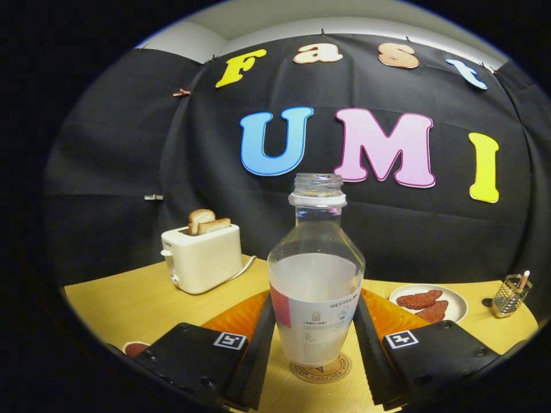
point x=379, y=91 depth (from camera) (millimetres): 491
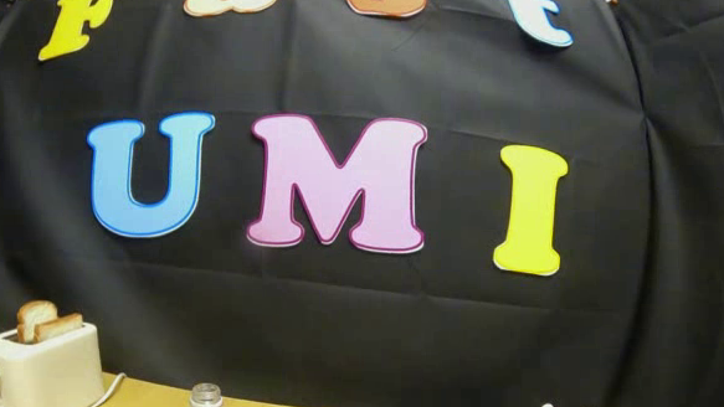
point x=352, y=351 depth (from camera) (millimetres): 737
